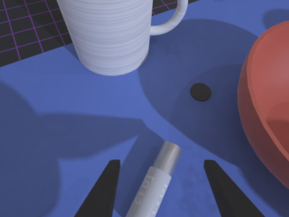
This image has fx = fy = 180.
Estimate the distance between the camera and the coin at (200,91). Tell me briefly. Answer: About 18.9 centimeters.
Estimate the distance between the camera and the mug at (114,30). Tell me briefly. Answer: About 14.6 centimeters.
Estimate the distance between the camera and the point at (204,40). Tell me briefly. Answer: About 22.8 centimeters.
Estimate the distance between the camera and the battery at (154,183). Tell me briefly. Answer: About 13.1 centimeters.
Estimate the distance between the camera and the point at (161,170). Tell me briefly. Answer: About 13.6 centimeters.
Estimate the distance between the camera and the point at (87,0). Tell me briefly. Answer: About 12.5 centimeters.
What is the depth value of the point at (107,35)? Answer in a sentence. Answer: It's roughly 15.0 centimeters from the lens.
